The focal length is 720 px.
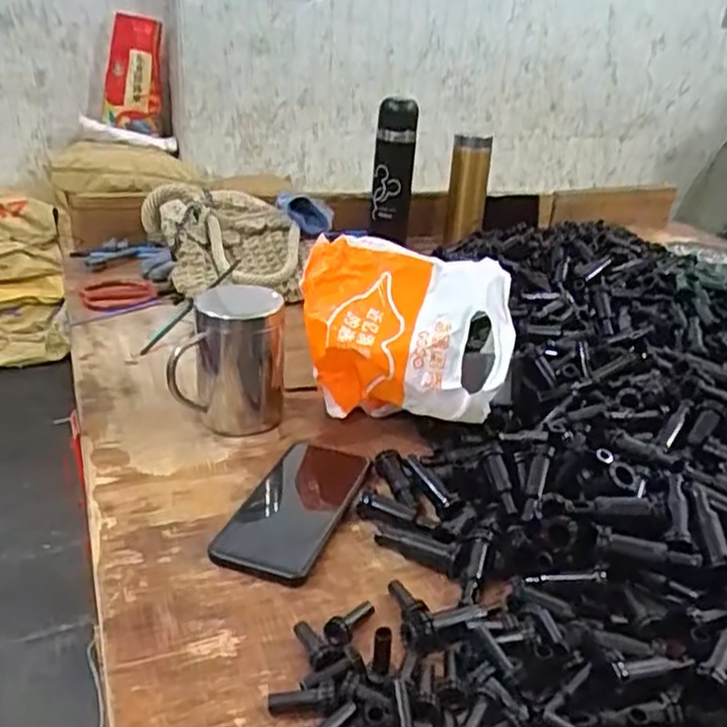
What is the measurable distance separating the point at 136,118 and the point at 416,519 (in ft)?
7.144

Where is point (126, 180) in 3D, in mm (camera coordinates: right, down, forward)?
(-727, -562, 2222)

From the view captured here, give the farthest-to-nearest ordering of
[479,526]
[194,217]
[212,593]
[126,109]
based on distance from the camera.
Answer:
[126,109]
[194,217]
[479,526]
[212,593]

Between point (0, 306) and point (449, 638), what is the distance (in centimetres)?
195.0

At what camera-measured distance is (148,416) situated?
2.248 ft

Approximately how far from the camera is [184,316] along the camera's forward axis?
0.831m

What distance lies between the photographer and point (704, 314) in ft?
2.604

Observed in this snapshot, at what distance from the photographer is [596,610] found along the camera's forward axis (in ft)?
1.525

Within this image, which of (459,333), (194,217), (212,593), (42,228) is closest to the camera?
(212,593)

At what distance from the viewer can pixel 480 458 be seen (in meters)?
0.594

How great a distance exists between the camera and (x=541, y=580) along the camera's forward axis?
48.3 centimetres

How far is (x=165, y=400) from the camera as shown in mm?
702

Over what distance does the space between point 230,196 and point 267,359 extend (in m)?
0.441

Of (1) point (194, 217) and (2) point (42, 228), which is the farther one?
(2) point (42, 228)

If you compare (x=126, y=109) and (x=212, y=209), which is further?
(x=126, y=109)

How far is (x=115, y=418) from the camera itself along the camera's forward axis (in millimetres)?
670

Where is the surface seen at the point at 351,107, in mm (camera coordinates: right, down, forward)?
(-44, -954, 2691)

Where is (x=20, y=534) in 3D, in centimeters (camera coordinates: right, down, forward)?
(-72.2, 36.0, 152.0)

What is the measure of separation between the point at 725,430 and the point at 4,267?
6.294 feet

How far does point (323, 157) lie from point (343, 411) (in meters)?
2.098

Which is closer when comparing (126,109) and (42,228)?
(42,228)

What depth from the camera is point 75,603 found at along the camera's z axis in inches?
54.72

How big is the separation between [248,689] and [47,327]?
1921 millimetres
